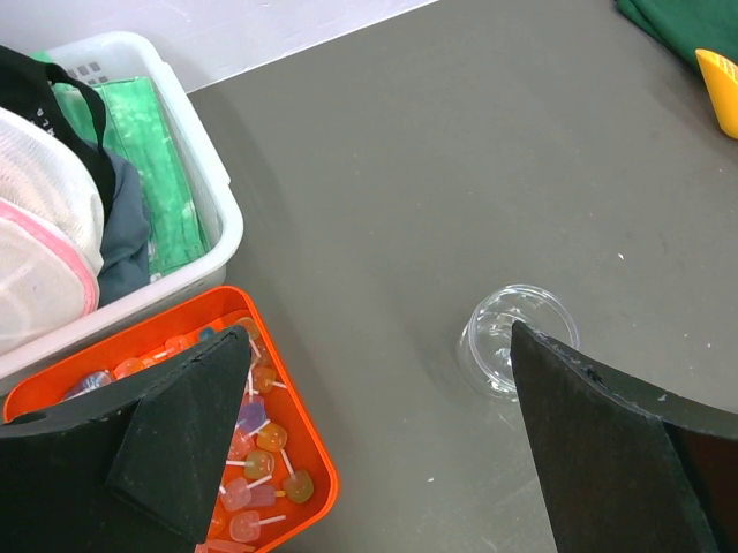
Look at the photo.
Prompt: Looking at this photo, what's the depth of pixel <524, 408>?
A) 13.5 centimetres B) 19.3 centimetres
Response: A)

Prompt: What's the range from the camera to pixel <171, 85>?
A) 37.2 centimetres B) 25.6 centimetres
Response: A)

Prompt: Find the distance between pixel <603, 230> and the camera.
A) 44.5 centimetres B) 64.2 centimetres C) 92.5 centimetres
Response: A)

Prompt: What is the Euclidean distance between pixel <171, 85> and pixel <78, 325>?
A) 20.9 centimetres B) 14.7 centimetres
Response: A)

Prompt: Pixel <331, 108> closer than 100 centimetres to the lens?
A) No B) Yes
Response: B)

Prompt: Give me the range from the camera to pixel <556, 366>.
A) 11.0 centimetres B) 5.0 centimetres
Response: A)

